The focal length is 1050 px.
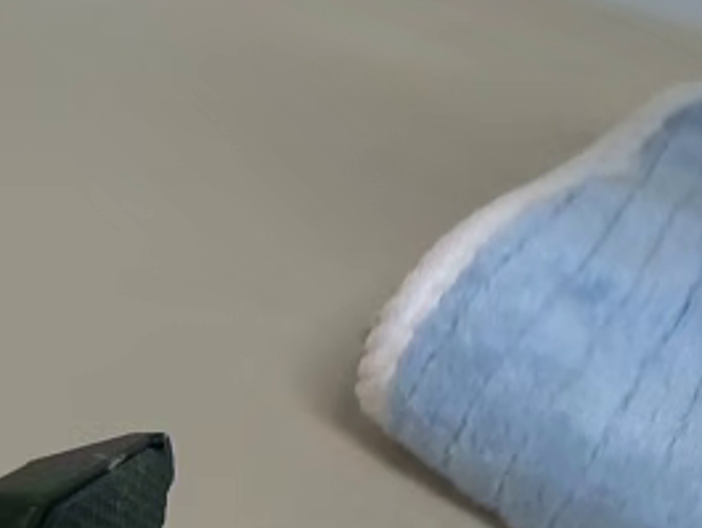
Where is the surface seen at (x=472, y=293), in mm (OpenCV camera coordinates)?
(24, 6, 205)

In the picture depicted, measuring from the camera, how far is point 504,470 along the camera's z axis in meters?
0.195

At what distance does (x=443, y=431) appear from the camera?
200 millimetres

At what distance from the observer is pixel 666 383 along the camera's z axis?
0.662 feet

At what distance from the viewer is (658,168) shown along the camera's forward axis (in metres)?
0.270

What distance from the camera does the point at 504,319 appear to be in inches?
7.99

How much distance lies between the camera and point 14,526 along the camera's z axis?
0.073m

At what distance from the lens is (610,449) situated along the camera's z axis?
189mm

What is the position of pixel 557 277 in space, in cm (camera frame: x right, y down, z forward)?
(4.3, 0.3, 21.5)

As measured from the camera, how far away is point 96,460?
3.51 inches

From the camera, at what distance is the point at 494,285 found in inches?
8.15
